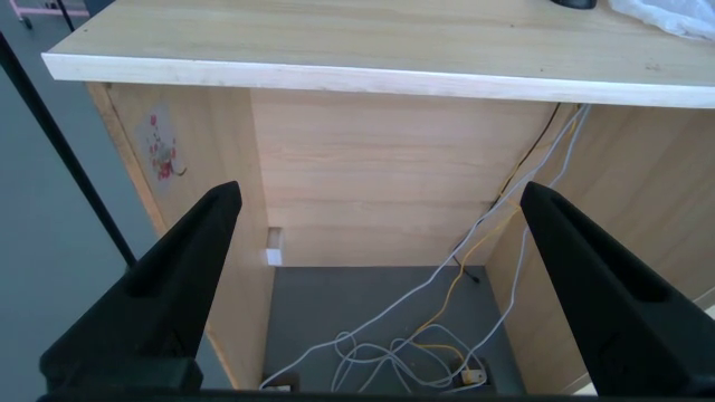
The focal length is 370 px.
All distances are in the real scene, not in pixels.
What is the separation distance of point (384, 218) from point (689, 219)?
2.211 ft

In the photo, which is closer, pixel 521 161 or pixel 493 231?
pixel 521 161

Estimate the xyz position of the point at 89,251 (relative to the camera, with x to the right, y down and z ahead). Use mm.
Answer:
(-888, 147, 1226)

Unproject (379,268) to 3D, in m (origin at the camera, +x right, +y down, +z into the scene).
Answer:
(0.073, 0.207, 1.260)

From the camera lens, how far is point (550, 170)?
3.083 feet

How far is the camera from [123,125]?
29.0 cm

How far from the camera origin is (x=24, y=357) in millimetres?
1009

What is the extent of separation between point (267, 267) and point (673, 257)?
917 mm

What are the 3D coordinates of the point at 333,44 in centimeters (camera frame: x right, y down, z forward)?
(-1.7, -11.5, 26.2)

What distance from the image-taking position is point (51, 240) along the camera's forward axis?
1.24m

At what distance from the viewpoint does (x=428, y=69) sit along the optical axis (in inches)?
9.45

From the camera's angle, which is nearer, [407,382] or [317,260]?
[407,382]

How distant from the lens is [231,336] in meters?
0.68

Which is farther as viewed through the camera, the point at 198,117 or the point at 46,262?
the point at 46,262

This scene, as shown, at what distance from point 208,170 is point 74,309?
0.94m

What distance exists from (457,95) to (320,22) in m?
0.13

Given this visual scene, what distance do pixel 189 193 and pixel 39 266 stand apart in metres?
1.12

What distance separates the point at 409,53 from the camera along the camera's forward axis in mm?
261

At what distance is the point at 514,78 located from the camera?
0.24 meters

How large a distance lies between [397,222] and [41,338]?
1.06 m

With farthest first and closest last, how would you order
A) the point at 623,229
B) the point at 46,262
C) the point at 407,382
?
the point at 46,262
the point at 407,382
the point at 623,229

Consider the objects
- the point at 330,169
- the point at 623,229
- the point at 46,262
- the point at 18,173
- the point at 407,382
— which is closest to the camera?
the point at 623,229

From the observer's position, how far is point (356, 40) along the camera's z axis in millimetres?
271
